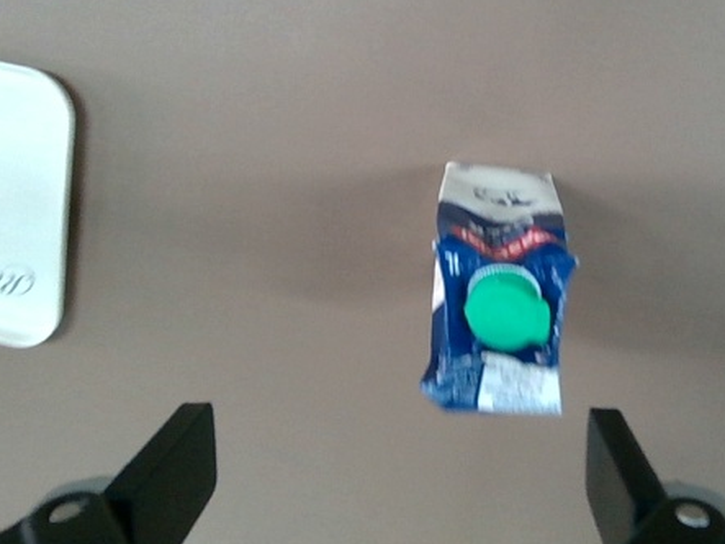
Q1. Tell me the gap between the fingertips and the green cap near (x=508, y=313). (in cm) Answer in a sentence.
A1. The straight-line distance between the gripper tips and the green cap near (x=508, y=313) is 10.8 centimetres.

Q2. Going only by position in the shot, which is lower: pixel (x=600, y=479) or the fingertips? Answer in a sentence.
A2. In the shot, pixel (x=600, y=479) appears lower than the fingertips.

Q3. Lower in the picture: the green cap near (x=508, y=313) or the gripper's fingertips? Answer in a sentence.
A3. The gripper's fingertips are lower in the picture.

